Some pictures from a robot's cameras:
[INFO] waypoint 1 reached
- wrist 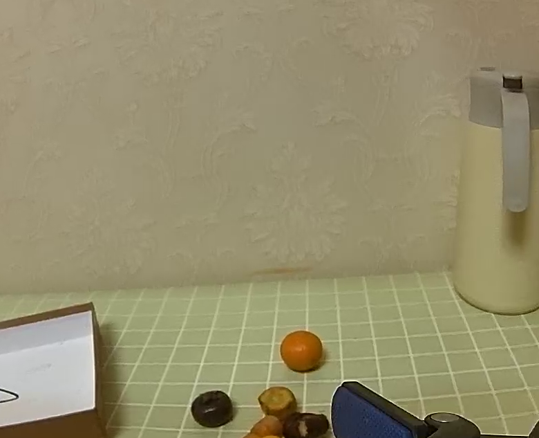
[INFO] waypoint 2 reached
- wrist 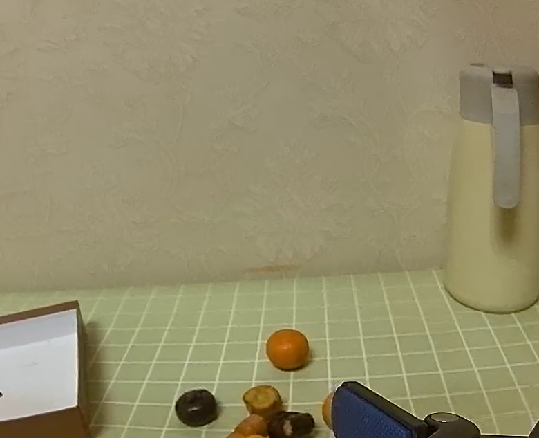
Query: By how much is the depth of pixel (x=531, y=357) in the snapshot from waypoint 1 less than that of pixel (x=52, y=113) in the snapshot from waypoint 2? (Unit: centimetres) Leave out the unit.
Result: 15.4
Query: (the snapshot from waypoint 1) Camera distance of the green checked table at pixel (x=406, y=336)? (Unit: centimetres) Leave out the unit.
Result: 55.5
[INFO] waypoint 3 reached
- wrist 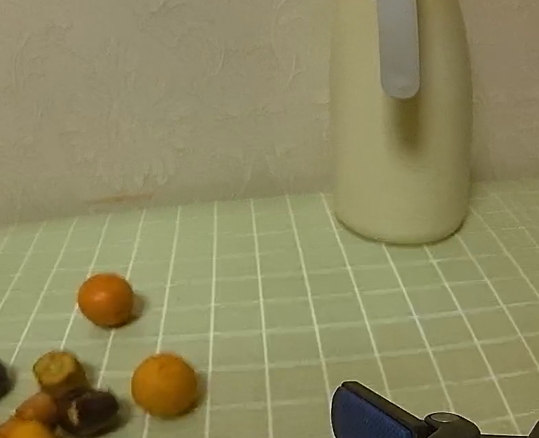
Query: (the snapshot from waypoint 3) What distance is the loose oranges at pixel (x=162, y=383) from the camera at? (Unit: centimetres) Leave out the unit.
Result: 28.3
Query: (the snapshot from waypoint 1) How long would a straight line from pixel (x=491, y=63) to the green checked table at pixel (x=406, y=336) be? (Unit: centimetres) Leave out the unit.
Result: 35.8
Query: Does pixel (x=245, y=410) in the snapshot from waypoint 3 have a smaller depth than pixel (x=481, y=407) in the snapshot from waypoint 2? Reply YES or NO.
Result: YES.
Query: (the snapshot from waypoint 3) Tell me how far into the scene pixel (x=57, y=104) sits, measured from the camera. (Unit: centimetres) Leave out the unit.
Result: 50.7
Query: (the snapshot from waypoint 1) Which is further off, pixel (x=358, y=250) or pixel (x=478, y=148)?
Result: pixel (x=358, y=250)
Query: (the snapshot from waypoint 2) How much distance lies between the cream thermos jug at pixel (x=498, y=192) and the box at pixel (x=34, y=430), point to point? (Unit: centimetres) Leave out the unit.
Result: 48.9
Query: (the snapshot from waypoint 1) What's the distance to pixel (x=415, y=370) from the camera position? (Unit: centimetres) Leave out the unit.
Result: 50.1
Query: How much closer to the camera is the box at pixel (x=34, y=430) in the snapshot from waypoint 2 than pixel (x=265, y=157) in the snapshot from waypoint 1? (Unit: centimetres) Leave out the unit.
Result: 27.0
